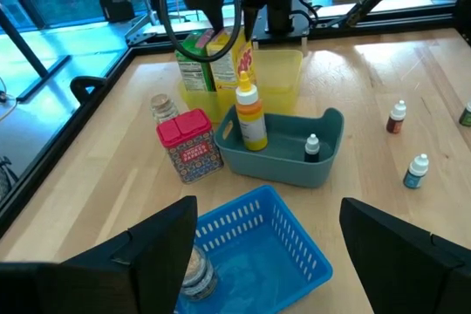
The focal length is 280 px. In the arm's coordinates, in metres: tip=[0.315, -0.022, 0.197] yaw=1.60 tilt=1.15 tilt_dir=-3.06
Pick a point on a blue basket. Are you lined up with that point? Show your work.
Blue basket: pixel (270, 262)
Where the gripper would land if lowered vertically: below the image
Error right in the image ≈ -0.005 m
Error up in the image ≈ 0.072 m
Image right, in the arm's axes = (cos(yaw), sin(yaw)) = (cos(1.60), sin(1.60)) = (-0.029, 1.000)
Image up, in the arm's axes = (-sin(yaw), cos(yaw)) = (-1.000, -0.029)
Move = error right · image right + error up · image up = -0.005 · (-0.029, 1.000) + 0.072 · (-1.000, -0.029) = (-0.072, -0.007) m
Goal = tip + move = (0.315, -0.022) + (-0.072, -0.007) = (0.243, -0.029) m
Length of the move = √((-0.072)² + (-0.007)²) = 0.072 m
Lined up (within 0.02 m)? 0.072 ≥ 0.02, so no
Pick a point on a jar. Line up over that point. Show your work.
Jar: pixel (164, 109)
Where the gripper would land if lowered vertically: below the image
Error right in the image ≈ -0.151 m
Error up in the image ≈ 0.308 m
Image right, in the arm's axes = (cos(yaw), sin(yaw)) = (cos(1.60), sin(1.60)) = (-0.029, 1.000)
Image up, in the arm's axes = (-sin(yaw), cos(yaw)) = (-1.000, -0.029)
Move = error right · image right + error up · image up = -0.151 · (-0.029, 1.000) + 0.308 · (-1.000, -0.029) = (-0.304, -0.160) m
Goal = tip + move = (0.315, -0.022) + (-0.304, -0.160) = (0.011, -0.182) m
Length of the move = √((-0.304)² + (-0.160)²) = 0.344 m
Already lined up (within 0.02 m)? 0.344 ≥ 0.02, so no
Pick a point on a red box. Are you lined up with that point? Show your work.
Red box: pixel (185, 133)
Where the gripper would land if lowered vertically: below the image
Error right in the image ≈ -0.094 m
Error up in the image ≈ 0.203 m
Image right, in the arm's axes = (cos(yaw), sin(yaw)) = (cos(1.60), sin(1.60)) = (-0.029, 1.000)
Image up, in the arm's axes = (-sin(yaw), cos(yaw)) = (-1.000, -0.029)
Move = error right · image right + error up · image up = -0.094 · (-0.029, 1.000) + 0.203 · (-1.000, -0.029) = (-0.200, -0.100) m
Goal = tip + move = (0.315, -0.022) + (-0.200, -0.100) = (0.115, -0.122) m
Length of the move = √((-0.200)² + (-0.100)²) = 0.224 m
Lined up (within 0.02 m)? 0.224 ≥ 0.02, so no
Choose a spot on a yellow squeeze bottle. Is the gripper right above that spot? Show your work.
Yellow squeeze bottle: pixel (249, 104)
Where the gripper would land if lowered vertically: below the image
Error right in the image ≈ -0.013 m
Error up in the image ≈ 0.239 m
Image right, in the arm's axes = (cos(yaw), sin(yaw)) = (cos(1.60), sin(1.60)) = (-0.029, 1.000)
Image up, in the arm's axes = (-sin(yaw), cos(yaw)) = (-1.000, -0.029)
Move = error right · image right + error up · image up = -0.013 · (-0.029, 1.000) + 0.239 · (-1.000, -0.029) = (-0.239, -0.020) m
Goal = tip + move = (0.315, -0.022) + (-0.239, -0.020) = (0.076, -0.042) m
Length of the move = √((-0.239)² + (-0.020)²) = 0.240 m
Lined up (within 0.02 m)? 0.240 ≥ 0.02, so no
